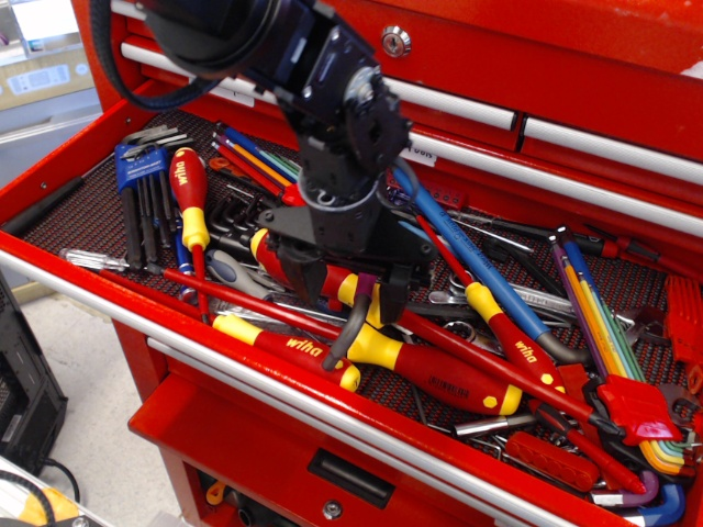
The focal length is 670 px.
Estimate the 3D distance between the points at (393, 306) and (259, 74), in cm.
19.0
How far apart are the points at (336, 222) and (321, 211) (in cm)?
2.0
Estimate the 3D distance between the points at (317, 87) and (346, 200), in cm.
8.2
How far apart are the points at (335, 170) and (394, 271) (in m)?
0.083
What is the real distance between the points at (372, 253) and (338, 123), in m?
0.102
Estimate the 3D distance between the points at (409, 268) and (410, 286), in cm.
1.5
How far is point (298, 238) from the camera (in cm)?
36.9
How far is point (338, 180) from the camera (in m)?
0.309
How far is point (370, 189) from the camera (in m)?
0.324
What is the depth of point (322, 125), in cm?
30.3
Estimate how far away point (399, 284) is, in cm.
36.4
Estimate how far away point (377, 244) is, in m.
0.361
